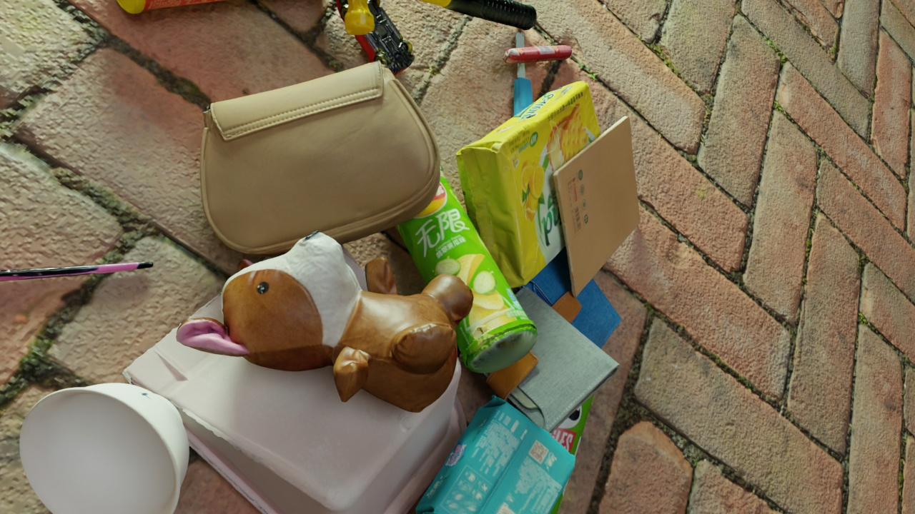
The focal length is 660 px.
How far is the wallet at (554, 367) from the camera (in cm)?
65.1
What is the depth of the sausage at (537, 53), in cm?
84.2
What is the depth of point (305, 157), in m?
0.53
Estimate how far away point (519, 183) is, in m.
0.69
